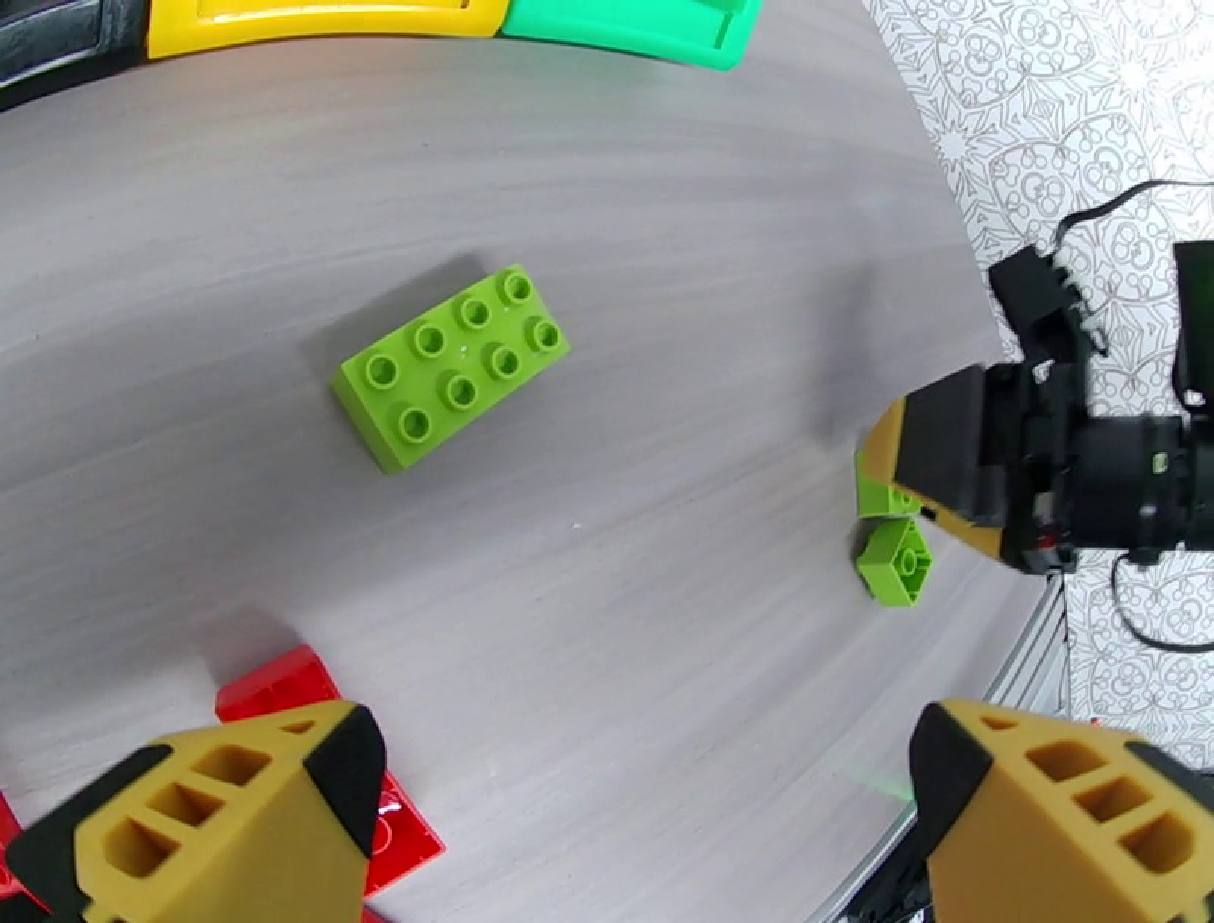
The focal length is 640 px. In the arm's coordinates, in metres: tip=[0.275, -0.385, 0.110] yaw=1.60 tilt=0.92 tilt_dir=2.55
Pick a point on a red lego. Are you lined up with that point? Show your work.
Red lego: at (293, 680)
Where the gripper would land if lowered vertically: (422, 682)
Error right in the picture ≈ -0.041 m
Error up in the picture ≈ 0.002 m
Picture right, in the arm's axes = (cos(yaw), sin(yaw)) = (cos(1.60), sin(1.60)) = (-0.029, 1.000)
Picture up, in the arm's axes = (-sin(yaw), cos(yaw)) = (-1.000, -0.029)
Move = error right × picture right + error up × picture up = -0.041 × (-0.029, 1.000) + 0.002 × (-1.000, -0.029) = (-0.001, -0.041) m
Target = tip + move = (0.275, -0.385) + (-0.001, -0.041) = (0.274, -0.426) m
Distance to move = √((-0.001)² + (-0.041)²) = 0.041 m
Lined up (within 0.02 m)? 0.041 ≥ 0.02, so no
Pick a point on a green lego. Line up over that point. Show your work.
Green lego: at (436, 372)
Where the gripper would land if lowered vertically: (422, 682)
Error right in the picture ≈ -0.008 m, after correcting for the viewing angle (in raw pixels, the point is right of the landing spot)
Error up in the picture ≈ 0.083 m
Picture right, in the arm's axes = (cos(yaw), sin(yaw)) = (cos(1.60), sin(1.60)) = (-0.029, 1.000)
Picture up, in the arm's axes = (-sin(yaw), cos(yaw)) = (-1.000, -0.029)
Move = error right × picture right + error up × picture up = -0.008 × (-0.029, 1.000) + 0.083 × (-1.000, -0.029) = (-0.083, -0.010) m
Target = tip + move = (0.275, -0.385) + (-0.083, -0.010) = (0.192, -0.395) m
Distance to move = √((-0.083)² + (-0.010)²) = 0.084 m
Lined up before moving (within 0.02 m)? 0.084 ≥ 0.02, so no
